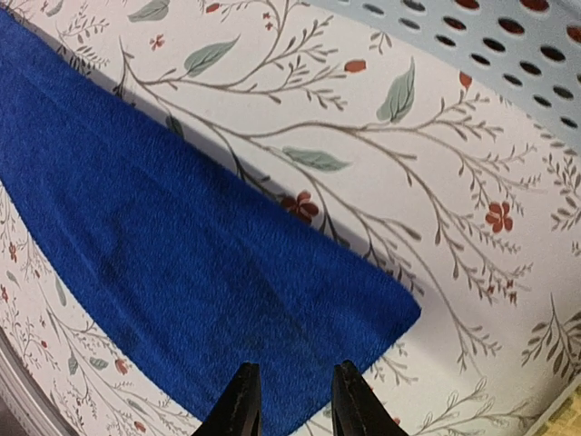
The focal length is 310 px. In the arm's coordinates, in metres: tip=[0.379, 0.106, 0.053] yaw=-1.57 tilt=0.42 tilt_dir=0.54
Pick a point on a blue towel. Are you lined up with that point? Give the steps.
Blue towel: pixel (201, 277)
Spot straight below the gripper: (316, 324)
Offset right in the picture ≈ -0.056 m
Offset up in the picture ≈ 0.019 m
Picture right, in the arm's axes = (cos(yaw), sin(yaw)) = (cos(-1.57), sin(-1.57)) = (0.001, -1.000)
Picture up, in the arm's axes = (-sin(yaw), cos(yaw)) = (1.000, 0.001)
Move = offset right * picture right + offset up * picture up = -0.056 * (0.001, -1.000) + 0.019 * (1.000, 0.001) = (0.019, 0.056) m
New position = tip + move = (0.379, 0.106) + (0.019, 0.056) = (0.398, 0.162) m
Distance to move = sqrt(0.019^2 + 0.056^2) = 0.059 m
Lined up (within 0.02 m)? 0.059 >= 0.02, so no
